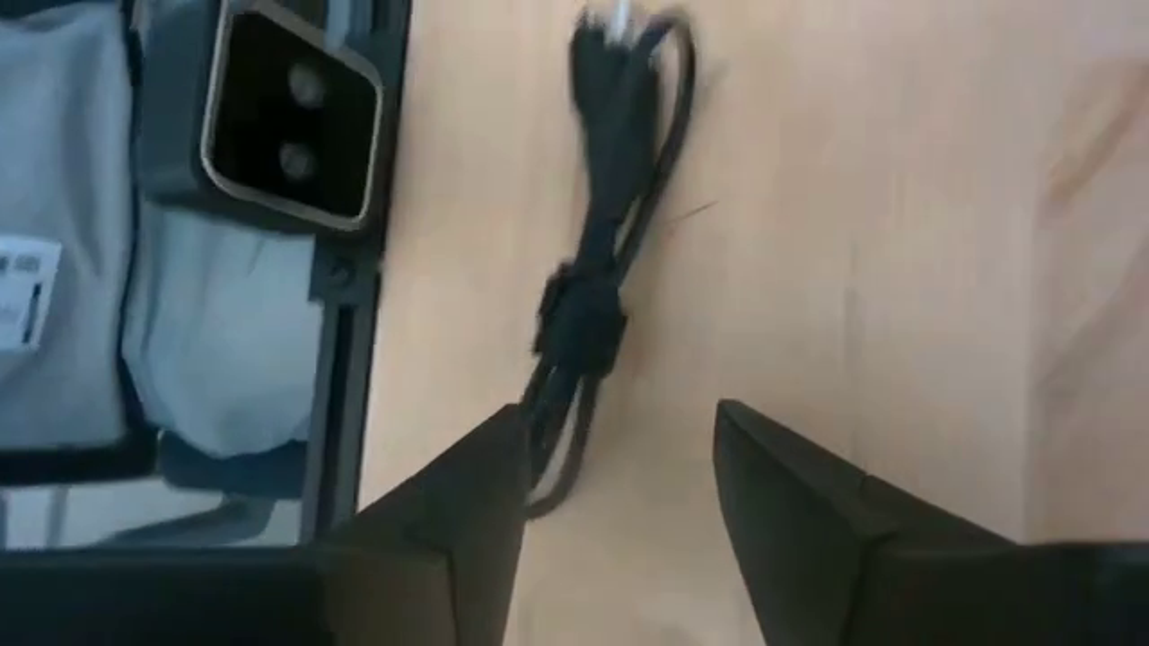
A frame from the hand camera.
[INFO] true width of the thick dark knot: 1.8 centimetres
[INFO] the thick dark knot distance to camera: 12.3 centimetres
